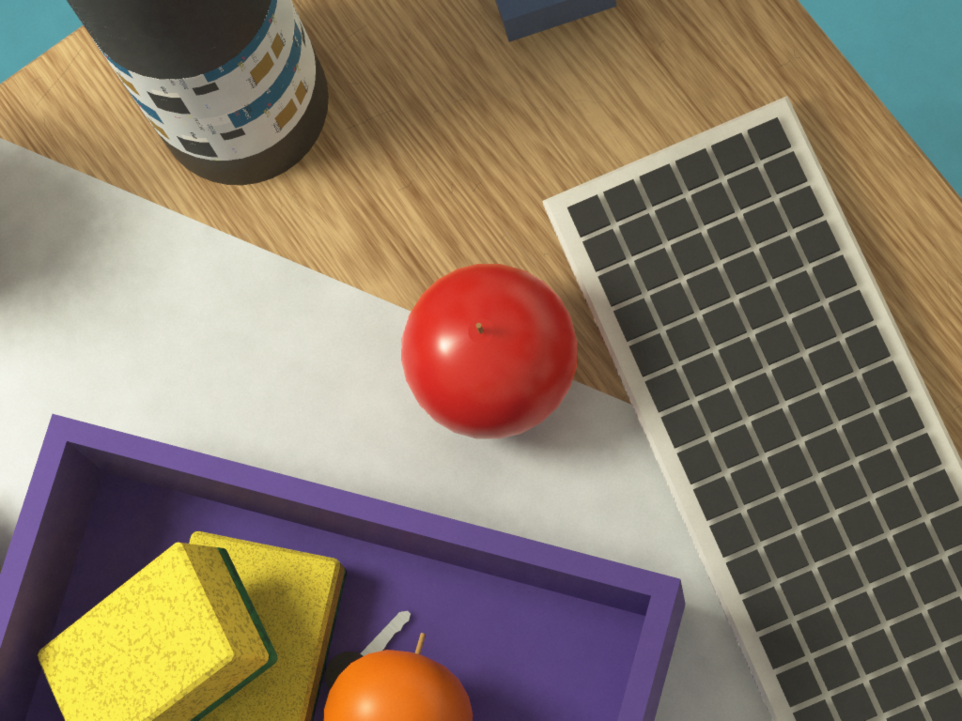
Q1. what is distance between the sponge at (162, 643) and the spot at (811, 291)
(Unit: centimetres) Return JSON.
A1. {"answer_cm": 35}

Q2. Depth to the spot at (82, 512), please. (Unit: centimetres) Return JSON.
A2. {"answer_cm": 128}

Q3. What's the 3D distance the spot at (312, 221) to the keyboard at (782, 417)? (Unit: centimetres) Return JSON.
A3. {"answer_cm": 25}

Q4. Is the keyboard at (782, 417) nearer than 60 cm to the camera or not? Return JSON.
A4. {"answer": false}

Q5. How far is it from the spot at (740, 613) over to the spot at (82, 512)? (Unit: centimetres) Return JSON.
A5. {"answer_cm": 32}

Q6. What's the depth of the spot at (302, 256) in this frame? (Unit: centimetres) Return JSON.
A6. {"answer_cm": 132}

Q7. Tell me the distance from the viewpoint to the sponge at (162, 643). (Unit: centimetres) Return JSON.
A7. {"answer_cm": 119}

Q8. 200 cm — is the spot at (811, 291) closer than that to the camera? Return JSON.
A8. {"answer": true}

